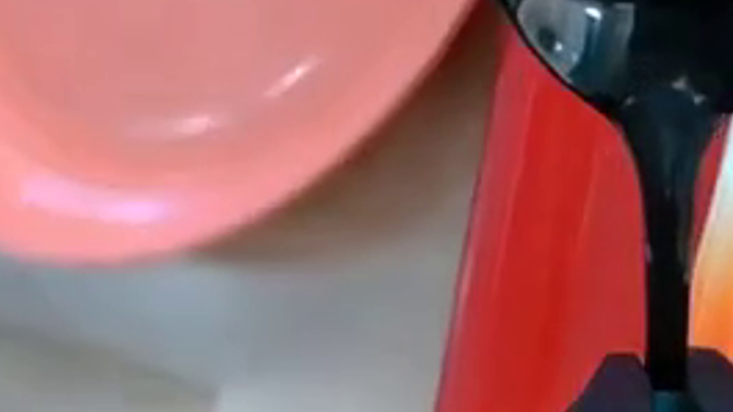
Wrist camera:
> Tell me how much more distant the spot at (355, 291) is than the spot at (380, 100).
Roughly 39 mm.
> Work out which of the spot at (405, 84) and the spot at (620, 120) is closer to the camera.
The spot at (620, 120) is in front.
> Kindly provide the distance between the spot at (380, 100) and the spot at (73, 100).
Best guess: 132 mm.
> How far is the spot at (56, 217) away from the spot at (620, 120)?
It comes to 202 mm.
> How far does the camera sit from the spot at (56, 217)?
The spot at (56, 217) sits about 264 mm away.
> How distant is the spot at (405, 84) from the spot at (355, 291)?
Approximately 68 mm.
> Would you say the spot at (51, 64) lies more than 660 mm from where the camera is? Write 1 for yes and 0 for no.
0
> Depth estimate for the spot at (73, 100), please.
That's 305 mm.
